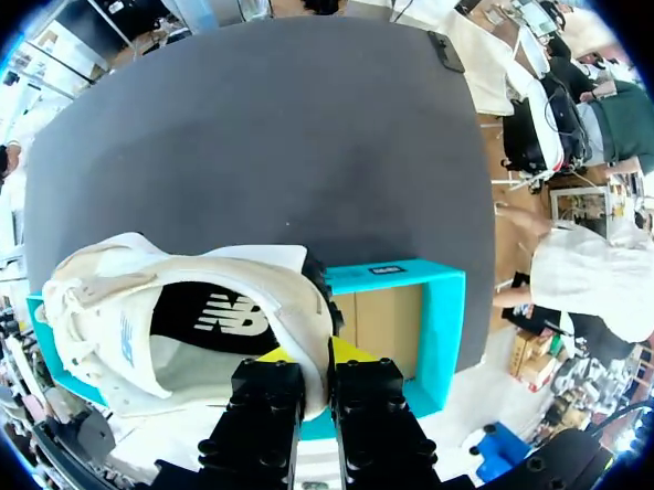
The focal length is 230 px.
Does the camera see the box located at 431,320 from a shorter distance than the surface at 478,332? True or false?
True.

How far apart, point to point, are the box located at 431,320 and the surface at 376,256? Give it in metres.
About 0.174 metres.

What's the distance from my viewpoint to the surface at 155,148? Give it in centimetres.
I'd estimate 37.5 centimetres.

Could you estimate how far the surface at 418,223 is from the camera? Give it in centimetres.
That's 44.8 centimetres.

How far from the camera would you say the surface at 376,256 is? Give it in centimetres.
The depth is 44.3 centimetres.

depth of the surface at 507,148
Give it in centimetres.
Roughly 83.7 centimetres from the viewpoint.

